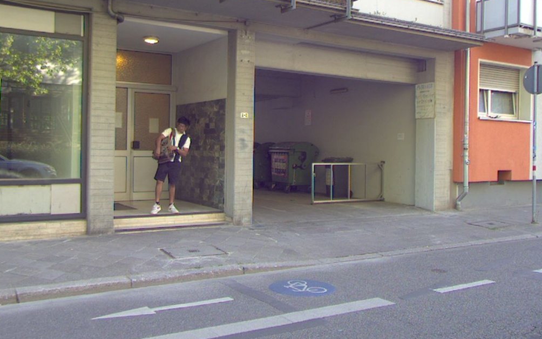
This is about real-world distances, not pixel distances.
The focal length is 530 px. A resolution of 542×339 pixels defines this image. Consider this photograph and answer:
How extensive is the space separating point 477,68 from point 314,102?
4600 mm

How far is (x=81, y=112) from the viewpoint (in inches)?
315

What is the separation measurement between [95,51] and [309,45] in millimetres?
4681

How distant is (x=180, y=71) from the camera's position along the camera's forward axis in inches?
436

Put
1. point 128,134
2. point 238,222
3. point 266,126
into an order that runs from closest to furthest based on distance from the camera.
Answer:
point 238,222 < point 128,134 < point 266,126

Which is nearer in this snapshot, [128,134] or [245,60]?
[245,60]

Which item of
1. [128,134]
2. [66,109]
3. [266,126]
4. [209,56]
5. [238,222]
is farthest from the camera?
[266,126]

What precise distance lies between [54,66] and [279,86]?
26.6 ft

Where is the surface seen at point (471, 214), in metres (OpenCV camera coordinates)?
(4.23, 0.90, 11.68)

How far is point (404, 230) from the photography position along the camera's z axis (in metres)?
9.58

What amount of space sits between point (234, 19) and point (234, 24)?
107mm

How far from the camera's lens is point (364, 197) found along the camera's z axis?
13473mm

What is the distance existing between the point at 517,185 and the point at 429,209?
3646 mm

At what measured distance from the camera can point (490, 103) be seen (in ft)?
46.2

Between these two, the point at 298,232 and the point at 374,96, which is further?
the point at 374,96

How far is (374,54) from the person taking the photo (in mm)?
12039

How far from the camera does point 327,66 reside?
1128 cm

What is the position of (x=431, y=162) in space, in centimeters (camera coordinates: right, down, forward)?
(363, -17, 1243)

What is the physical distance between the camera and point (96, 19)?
310 inches

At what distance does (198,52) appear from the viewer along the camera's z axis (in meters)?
10.4

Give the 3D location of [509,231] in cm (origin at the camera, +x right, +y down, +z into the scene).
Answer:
(440, 108, 1029)

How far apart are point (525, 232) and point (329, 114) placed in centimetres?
658

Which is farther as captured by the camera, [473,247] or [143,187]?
[143,187]
